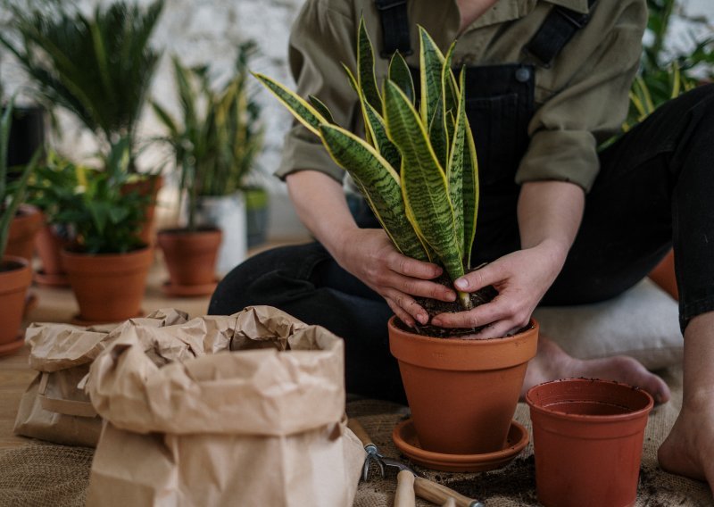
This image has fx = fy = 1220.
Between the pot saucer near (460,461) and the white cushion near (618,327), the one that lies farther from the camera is the white cushion.
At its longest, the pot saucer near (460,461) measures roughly 0.13 meters.
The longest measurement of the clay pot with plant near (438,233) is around 0.45 meters.
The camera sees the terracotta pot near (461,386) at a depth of 1.21 meters.
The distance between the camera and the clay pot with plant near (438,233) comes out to 1.15 meters.
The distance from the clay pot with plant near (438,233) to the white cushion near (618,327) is 0.51 meters.
